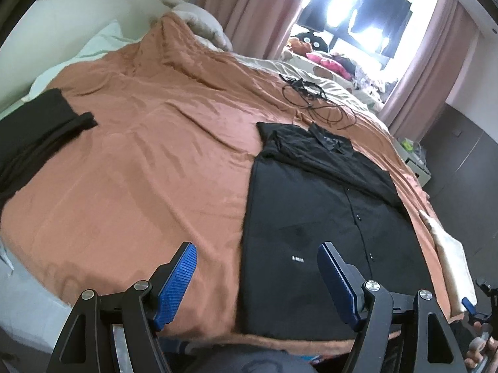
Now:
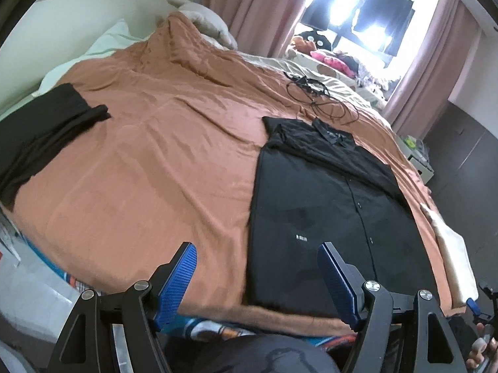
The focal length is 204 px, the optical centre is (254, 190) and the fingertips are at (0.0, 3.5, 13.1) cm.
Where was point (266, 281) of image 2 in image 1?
[259, 309]
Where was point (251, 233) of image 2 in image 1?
[244, 255]
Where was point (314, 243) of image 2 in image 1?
[311, 263]
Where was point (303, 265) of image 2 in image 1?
[299, 291]
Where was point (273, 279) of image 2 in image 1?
[267, 306]
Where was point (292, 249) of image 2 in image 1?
[287, 272]
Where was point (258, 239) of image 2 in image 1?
[251, 262]
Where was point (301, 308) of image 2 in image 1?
[297, 335]
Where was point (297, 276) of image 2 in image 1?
[292, 302]
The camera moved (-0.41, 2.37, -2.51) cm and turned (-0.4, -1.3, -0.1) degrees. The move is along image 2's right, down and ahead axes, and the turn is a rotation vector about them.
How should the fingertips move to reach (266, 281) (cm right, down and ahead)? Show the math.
Match in image 1: (259, 309)
Lens distortion: too large to triangulate
Depth ≈ 22.7 cm
Right of the camera ≈ 1.4 cm
Down from the camera ≈ 10.9 cm
Offset = (right, down, depth) − fingertips = (1.4, 10.9, 22.7) − (0.0, 3.5, 13.1) = (1.4, 7.4, 9.6) cm
Between the fingers? no
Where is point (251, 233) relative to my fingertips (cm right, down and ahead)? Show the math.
Match in image 1: (244, 255)
Lens distortion: too large to triangulate
Depth ≈ 28.3 cm
Right of the camera = (x − centre x) × depth / focal length = (251 − 254) × 28.3 / 204 = -0.4 cm
Down from the camera = (y − centre y) × depth / focal length = (233 − 190) × 28.3 / 204 = 6.0 cm
Offset = (right, down, depth) − fingertips = (-0.4, 6.0, 28.3) − (0.0, 3.5, 13.1) = (-0.4, 2.5, 15.2) cm
Between the fingers? no
